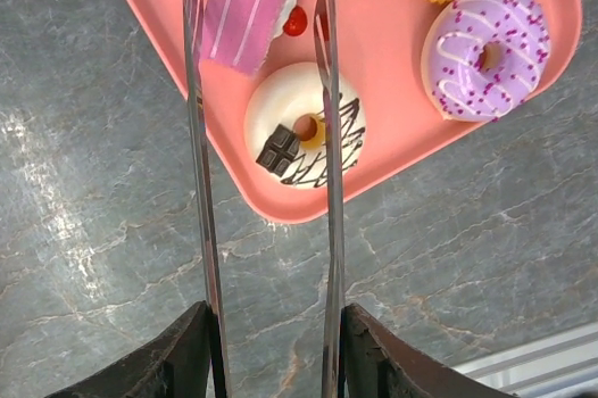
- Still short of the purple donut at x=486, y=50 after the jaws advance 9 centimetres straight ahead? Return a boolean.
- true
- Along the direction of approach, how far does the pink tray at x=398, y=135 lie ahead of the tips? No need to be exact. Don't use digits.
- fifteen centimetres
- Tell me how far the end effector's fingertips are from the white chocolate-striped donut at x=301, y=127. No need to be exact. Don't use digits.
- thirteen centimetres
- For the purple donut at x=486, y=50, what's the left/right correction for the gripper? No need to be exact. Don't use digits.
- right twelve centimetres
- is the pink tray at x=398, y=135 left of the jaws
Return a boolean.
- false
